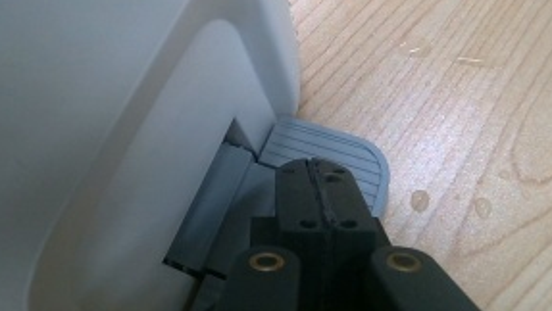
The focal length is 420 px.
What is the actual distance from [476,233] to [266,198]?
0.192ft

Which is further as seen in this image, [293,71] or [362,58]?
[362,58]

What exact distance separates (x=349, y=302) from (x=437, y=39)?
101 millimetres

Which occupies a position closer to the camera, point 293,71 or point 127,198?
point 127,198

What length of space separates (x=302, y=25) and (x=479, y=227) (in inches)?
3.58

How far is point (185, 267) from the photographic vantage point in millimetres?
88

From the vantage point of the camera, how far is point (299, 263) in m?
0.067

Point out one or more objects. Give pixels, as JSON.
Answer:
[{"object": "grey ribbed foot pedal", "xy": [329, 154]}]

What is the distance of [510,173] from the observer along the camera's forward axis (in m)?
0.117

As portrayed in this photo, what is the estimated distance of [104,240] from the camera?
0.067 meters

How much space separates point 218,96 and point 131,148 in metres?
0.032

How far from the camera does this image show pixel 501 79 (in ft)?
0.425

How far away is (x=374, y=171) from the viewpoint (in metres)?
0.117

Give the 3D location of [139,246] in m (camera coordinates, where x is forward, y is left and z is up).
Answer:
(0.081, 0.027, -0.018)

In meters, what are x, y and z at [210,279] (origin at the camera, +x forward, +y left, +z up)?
(0.090, 0.014, -0.027)

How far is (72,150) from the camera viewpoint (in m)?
0.051

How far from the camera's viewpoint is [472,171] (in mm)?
119

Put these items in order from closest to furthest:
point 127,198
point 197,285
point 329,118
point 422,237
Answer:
point 127,198 → point 197,285 → point 422,237 → point 329,118
